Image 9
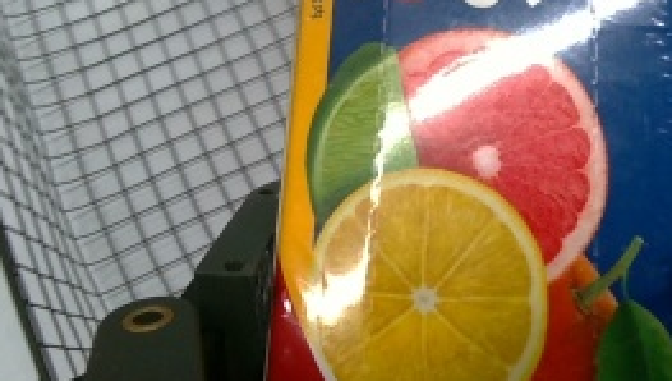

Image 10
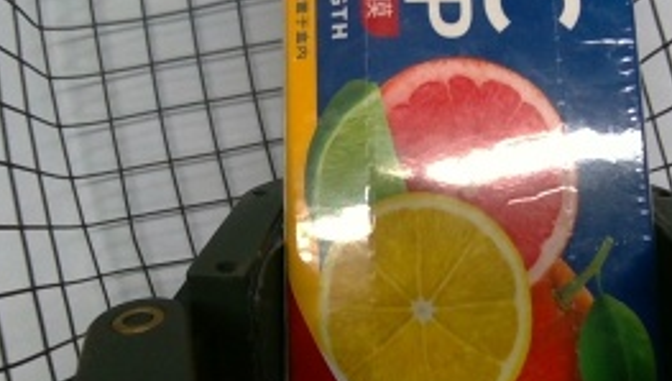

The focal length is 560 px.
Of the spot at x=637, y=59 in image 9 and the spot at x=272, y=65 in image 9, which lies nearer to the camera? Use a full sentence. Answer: Looking at the spot at x=637, y=59 in image 9 and the spot at x=272, y=65 in image 9, the camera sits closer to the spot at x=637, y=59 in image 9.
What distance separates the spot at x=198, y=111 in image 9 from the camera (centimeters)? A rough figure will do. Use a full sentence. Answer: The depth of the spot at x=198, y=111 in image 9 is 28 cm.
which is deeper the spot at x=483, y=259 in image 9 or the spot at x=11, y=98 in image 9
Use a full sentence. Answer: When the spot at x=483, y=259 in image 9 and the spot at x=11, y=98 in image 9 are compared by camera distance, the farther is the spot at x=11, y=98 in image 9.
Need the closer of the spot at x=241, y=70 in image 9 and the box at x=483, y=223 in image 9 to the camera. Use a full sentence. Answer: Out of the spot at x=241, y=70 in image 9 and the box at x=483, y=223 in image 9, closest to the camera is the box at x=483, y=223 in image 9.
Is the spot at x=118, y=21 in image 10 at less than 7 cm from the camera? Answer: no
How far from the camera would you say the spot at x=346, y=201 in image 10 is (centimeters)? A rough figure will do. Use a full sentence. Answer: Relative to the camera, the spot at x=346, y=201 in image 10 sits at a depth of 8 cm.
